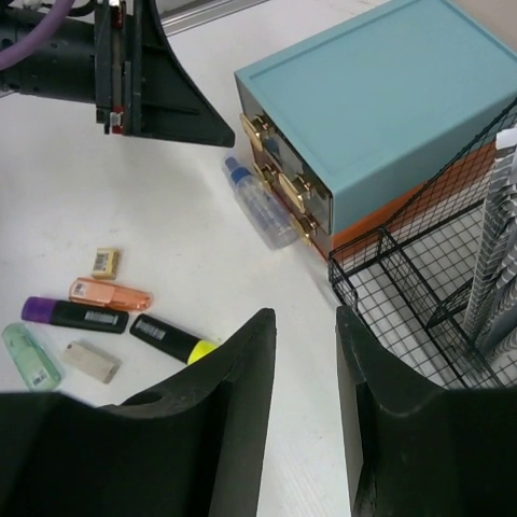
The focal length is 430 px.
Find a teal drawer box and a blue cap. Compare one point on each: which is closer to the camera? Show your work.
Teal drawer box: at (358, 112), depth ≈ 36.4 cm
Blue cap: at (238, 171), depth ≈ 48.8 cm
Depths: 36.4 < 48.8
Closer: teal drawer box
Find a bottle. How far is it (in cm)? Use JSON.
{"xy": [265, 210], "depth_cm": 46.7}
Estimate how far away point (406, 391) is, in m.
0.076
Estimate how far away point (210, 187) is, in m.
0.507
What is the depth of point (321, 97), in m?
0.371
